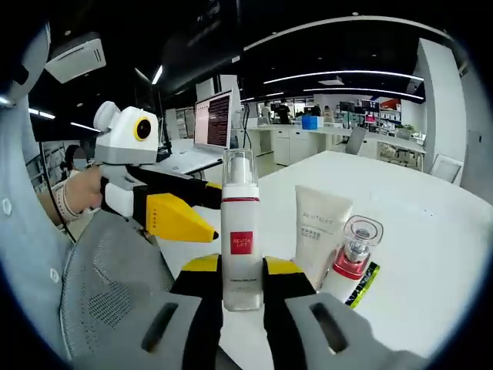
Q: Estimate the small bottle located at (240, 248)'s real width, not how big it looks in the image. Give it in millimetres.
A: Roughly 24 millimetres
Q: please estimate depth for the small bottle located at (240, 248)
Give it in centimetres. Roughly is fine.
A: Roughly 10 centimetres
